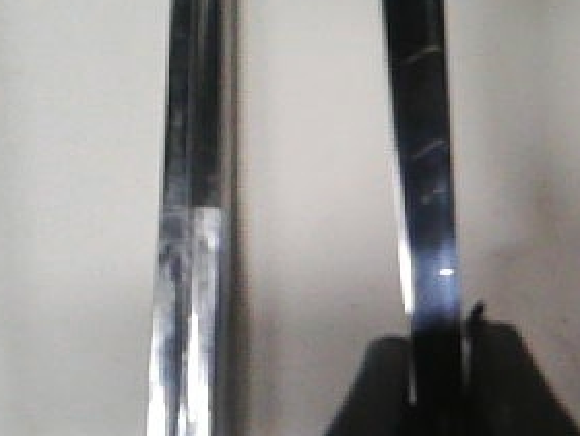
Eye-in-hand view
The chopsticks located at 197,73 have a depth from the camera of 15.3 cm.
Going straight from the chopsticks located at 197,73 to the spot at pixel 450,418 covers 7.5 cm.
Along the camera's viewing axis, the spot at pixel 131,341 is 16.1 cm out.
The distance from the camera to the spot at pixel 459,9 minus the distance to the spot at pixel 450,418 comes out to 4.7 cm.
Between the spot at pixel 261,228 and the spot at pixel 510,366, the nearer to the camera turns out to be the spot at pixel 510,366.
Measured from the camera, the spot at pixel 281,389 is 15.5 cm away.
